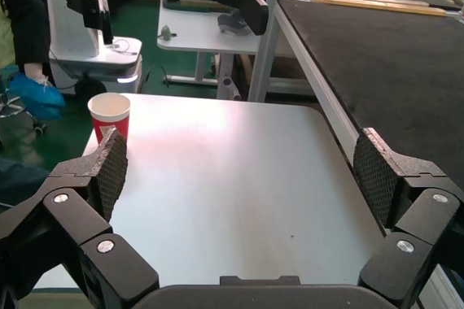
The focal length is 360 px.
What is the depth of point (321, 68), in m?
0.706
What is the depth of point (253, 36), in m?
1.578
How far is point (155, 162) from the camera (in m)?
0.727
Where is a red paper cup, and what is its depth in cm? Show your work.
Pixel: (108, 115)
Edge pixels: (91, 120), (129, 113)
Apparent span = sqrt((129 - 91)**2 + (120 - 113)**2) = 39 px
Real span ~ 8.0 cm
Distance = focal length * real span / apparent span = 360 * 8.0 / 39 = 73.8 cm
